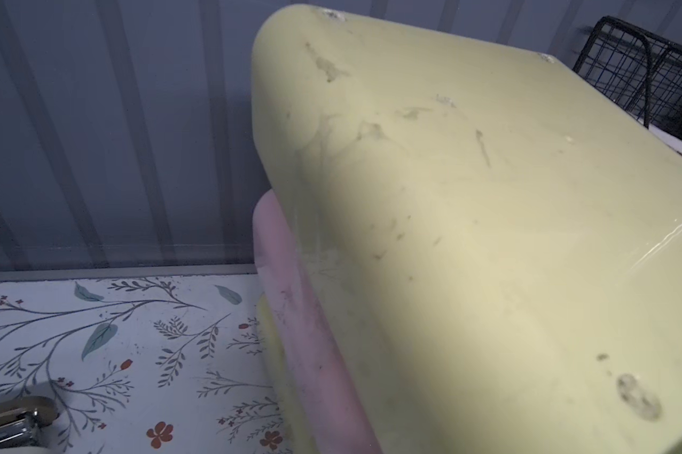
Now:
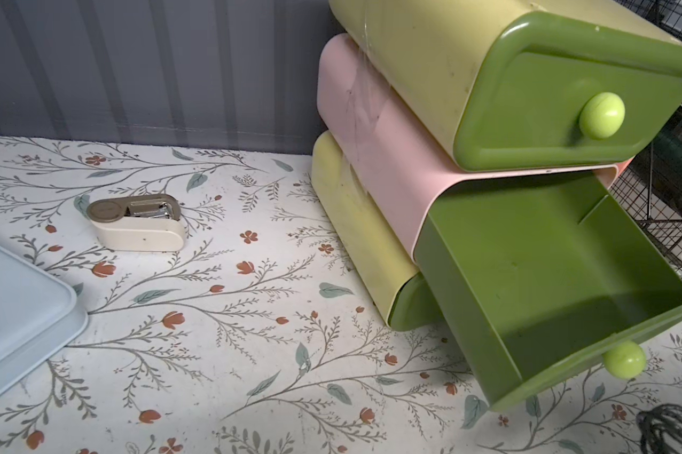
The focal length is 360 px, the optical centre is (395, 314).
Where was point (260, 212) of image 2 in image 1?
[184, 384]
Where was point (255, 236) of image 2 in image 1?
[169, 432]
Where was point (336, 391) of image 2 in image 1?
out of view
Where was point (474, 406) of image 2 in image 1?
out of view
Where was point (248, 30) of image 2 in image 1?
[176, 135]
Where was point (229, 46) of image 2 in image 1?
[151, 154]
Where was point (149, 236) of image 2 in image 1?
out of view
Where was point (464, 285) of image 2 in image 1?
out of view
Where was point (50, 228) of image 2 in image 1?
out of view
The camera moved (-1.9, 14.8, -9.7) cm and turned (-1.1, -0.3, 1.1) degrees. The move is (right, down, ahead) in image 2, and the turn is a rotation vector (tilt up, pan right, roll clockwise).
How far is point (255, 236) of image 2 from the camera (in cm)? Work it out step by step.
Match in image 1: (169, 432)
Lens distortion: small, but non-square pixels can throw off triangulation
Depth by eye ≈ 35.2 cm
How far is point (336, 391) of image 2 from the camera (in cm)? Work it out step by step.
Match in image 1: out of view, so can't triangulate
Depth by eye ≈ 27.6 cm
